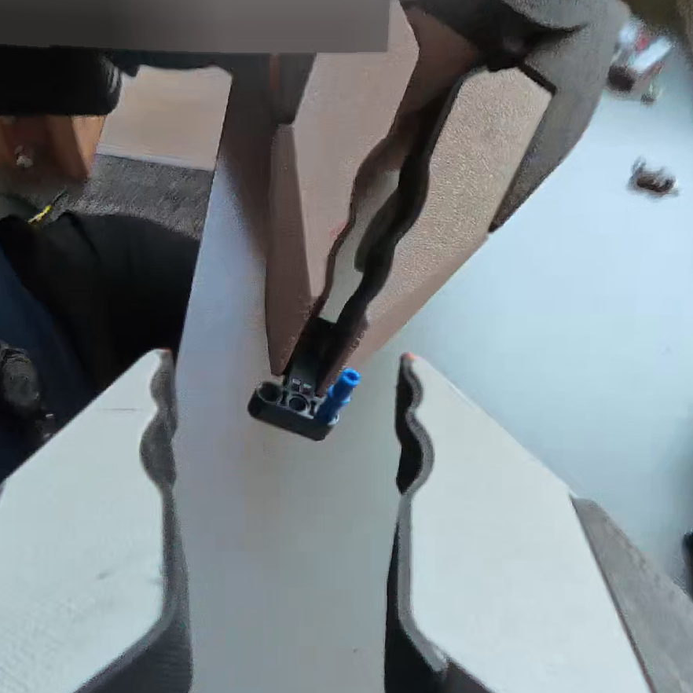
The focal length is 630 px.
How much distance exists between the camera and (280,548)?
0.630ft

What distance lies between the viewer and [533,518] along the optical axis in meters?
0.089

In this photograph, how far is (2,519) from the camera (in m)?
0.081

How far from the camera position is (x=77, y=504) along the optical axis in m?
0.085

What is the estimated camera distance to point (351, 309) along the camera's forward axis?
0.173 m

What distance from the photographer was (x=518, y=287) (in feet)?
0.872

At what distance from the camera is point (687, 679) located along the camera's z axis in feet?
0.221
